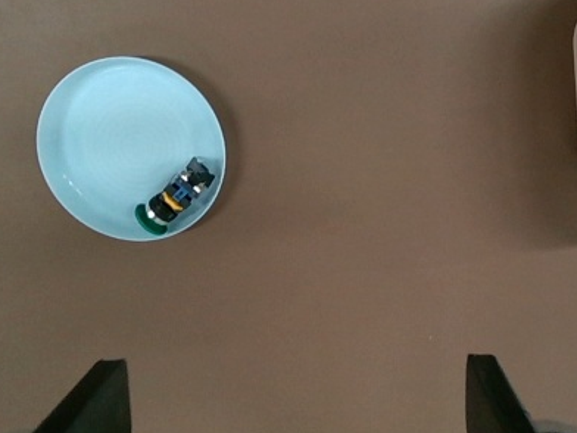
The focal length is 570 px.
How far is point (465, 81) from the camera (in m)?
0.55
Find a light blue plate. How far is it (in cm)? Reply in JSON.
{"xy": [124, 122], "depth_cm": 56.2}
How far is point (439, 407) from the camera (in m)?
0.64
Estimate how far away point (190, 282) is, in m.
0.61
